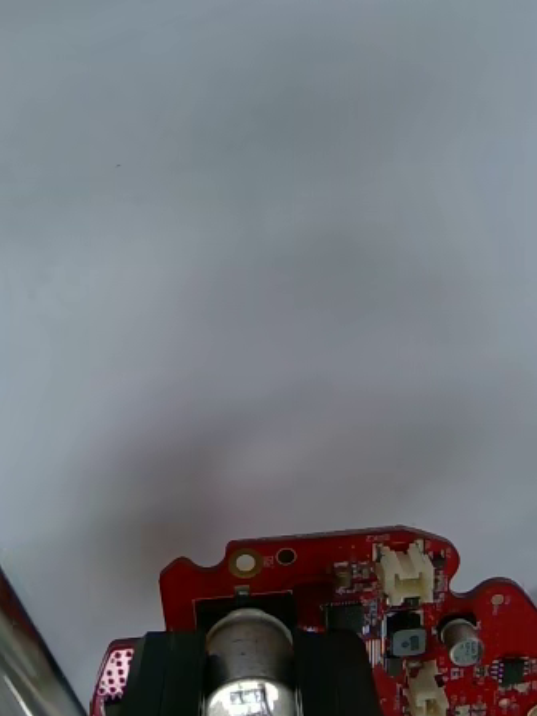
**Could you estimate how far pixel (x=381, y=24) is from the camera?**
About 0.118 metres.

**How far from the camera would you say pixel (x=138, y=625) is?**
About 0.154 metres.

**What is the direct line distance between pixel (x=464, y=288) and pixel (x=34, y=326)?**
About 0.094 metres.

